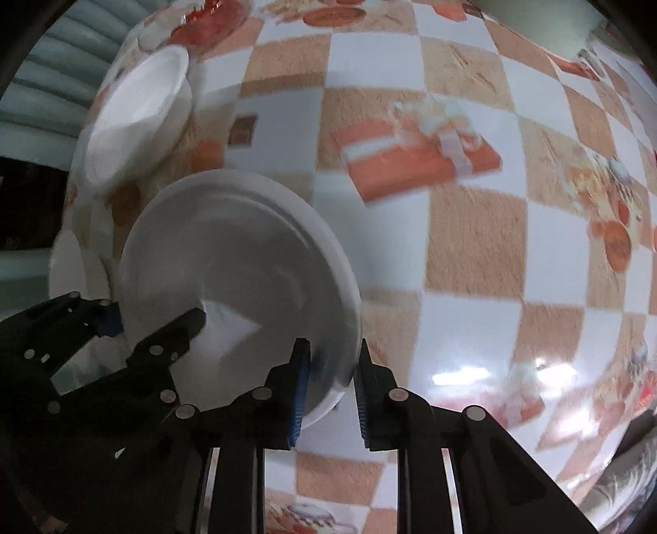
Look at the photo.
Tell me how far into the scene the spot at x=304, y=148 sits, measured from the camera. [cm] 12cm
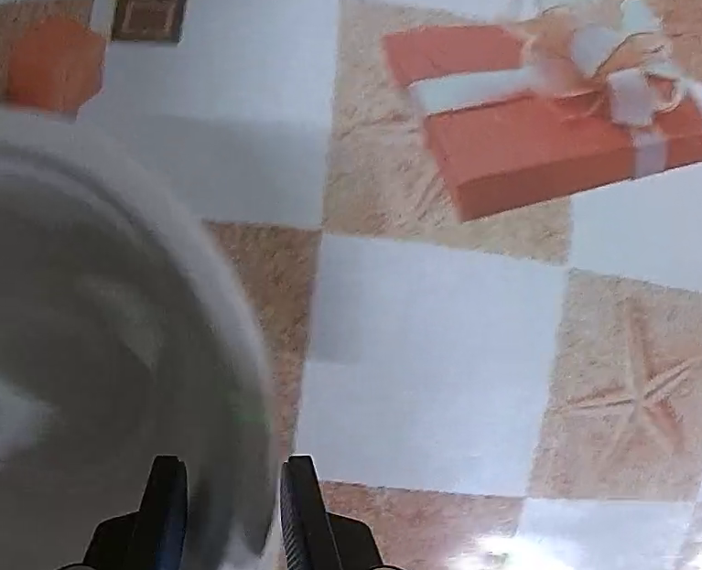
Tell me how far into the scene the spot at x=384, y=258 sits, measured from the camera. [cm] 14cm
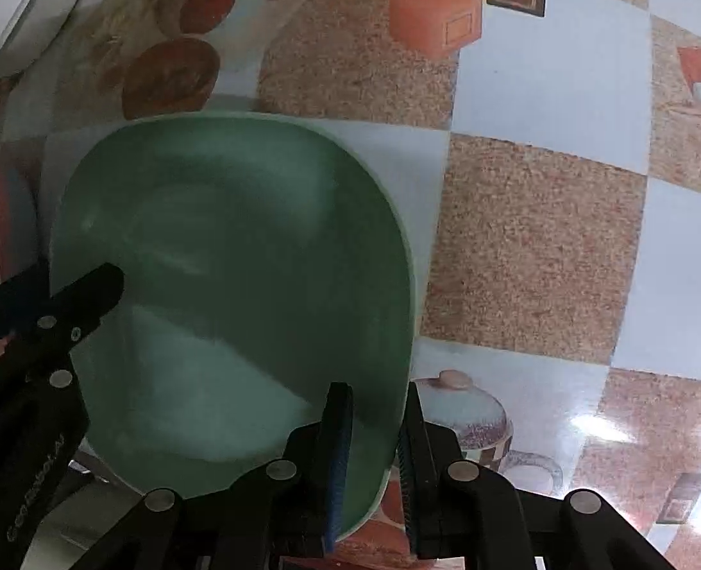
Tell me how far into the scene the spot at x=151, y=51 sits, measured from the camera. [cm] 15cm
